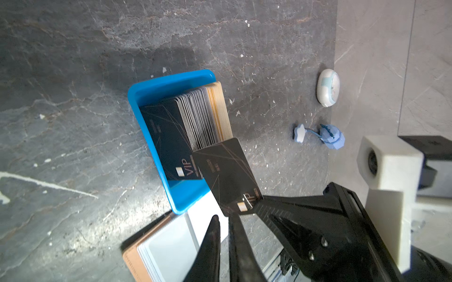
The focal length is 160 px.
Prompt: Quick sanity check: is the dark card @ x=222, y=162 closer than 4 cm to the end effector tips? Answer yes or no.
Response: No.

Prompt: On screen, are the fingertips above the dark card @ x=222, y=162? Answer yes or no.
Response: No.

